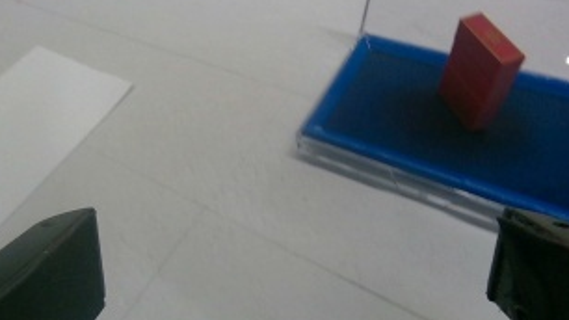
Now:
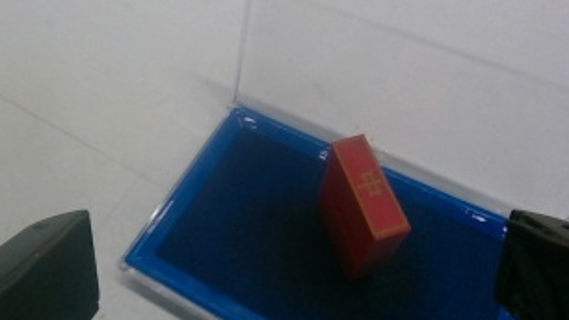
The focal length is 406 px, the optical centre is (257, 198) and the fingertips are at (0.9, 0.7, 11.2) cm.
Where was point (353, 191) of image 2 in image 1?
[480, 41]
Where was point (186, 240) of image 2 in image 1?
[343, 118]
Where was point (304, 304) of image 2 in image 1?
[439, 148]
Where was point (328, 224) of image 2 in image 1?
[448, 97]
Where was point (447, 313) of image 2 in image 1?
[549, 147]
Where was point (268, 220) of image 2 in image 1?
[401, 102]
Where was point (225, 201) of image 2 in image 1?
[367, 93]
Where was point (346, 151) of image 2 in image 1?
[471, 21]
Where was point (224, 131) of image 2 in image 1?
[357, 51]
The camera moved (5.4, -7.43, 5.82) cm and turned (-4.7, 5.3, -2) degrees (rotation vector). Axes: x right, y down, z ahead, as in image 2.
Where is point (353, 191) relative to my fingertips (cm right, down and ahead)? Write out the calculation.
Same point in image 1: (480, 41)
Lens distortion: small
Corrected for the turn = (480, 41) rotated by (4.7, -5.3, 2) degrees = (446, 17)
Parallax in y = 17 - 191 = -174 px
Pixels from centre = 17 - 198 = -181 px
Depth = (focal length × move down - pixels from centre × move ahead) / parallax = (406 × (-7.43) - (-181) × 5.82) / (-174) = (-3016.58 - (-1053.42)) / (-174) = -1963.16 / (-174) = 11.3 cm
Right of the camera = (x - centre x) × depth / focal length = (353 - 257) × 11.3 / 406 = 2.7 cm
Down from the camera = (y - centre y) × depth / focal length = (191 - 198) × 11.3 / 406 = -0.2 cm
Offset = (right, down, depth) - fingertips = (2.7, -0.2, 11.3) - (0.9, 0.7, 11.2) = (1.8, -0.9, 0.1) cm
Is that point where the fingertips would close? yes
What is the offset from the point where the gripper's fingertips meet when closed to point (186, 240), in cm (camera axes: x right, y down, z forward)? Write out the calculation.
Same point in image 1: (343, 118)
Lens distortion: small
Corrected for the turn = (343, 118) rotated by (4.7, -5.3, 2) degrees = (309, 87)
Parallax in y = 87 - 240 = -153 px
Pixels from centre = 87 - 198 = -111 px
Depth = (focal length × move down - pixels from centre × move ahead) / parallax = (406 × (-7.43) - (-111) × 5.82) / (-153) = (-3016.58 - (-646.02)) / (-153) = -2370.56 / (-153) = 15.5 cm
Right of the camera = (x - centre x) × depth / focal length = (186 - 257) × 15.5 / 406 = -2.7 cm
Down from the camera = (y - centre y) × depth / focal length = (240 - 198) × 15.5 / 406 = 1.6 cm
Offset = (right, down, depth) - fingertips = (-2.7, 1.6, 15.5) - (0.9, 0.7, 11.2) = (-3.6, 0.9, 4.3) cm
Is that point where the fingertips would close? no
